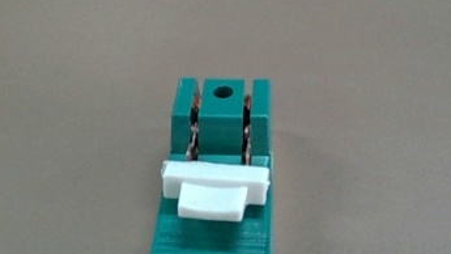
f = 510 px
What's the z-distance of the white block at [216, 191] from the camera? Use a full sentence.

The distance from the camera to the white block at [216, 191] comes out to 7 inches.

